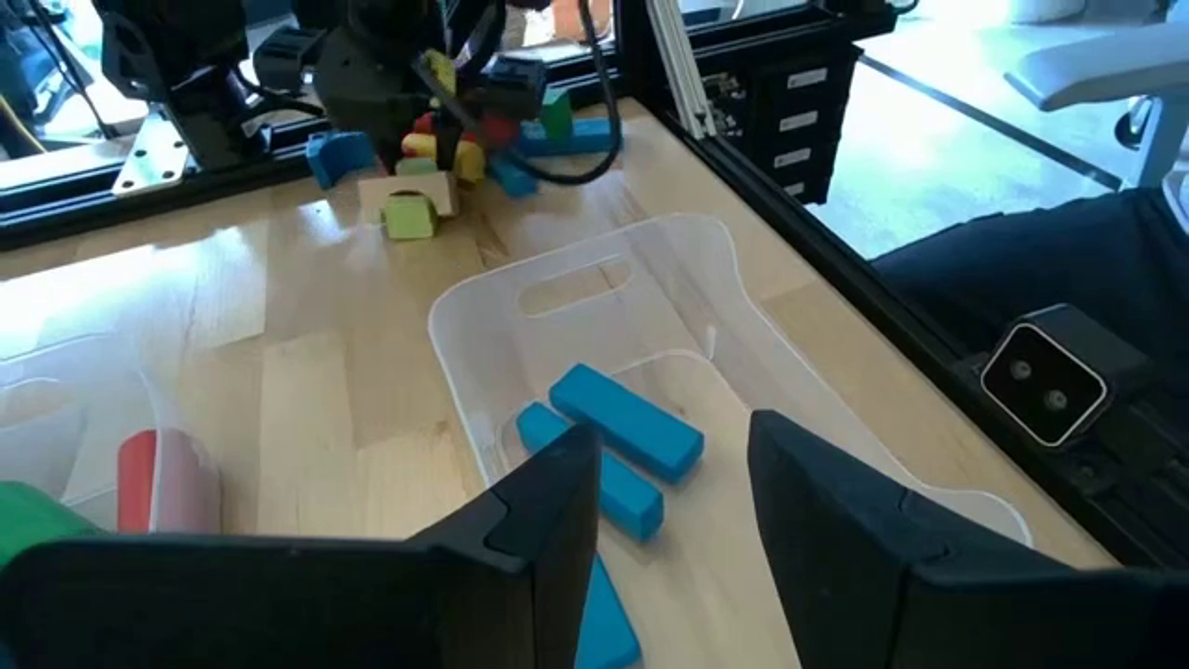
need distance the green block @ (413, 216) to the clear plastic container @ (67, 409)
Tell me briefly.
~22.5 cm

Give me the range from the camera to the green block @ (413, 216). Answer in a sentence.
I'd say 40.6 cm.

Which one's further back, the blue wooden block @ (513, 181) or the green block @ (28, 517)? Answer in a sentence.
I think the blue wooden block.

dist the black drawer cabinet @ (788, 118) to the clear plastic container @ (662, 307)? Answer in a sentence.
I'd say 38.1 cm.

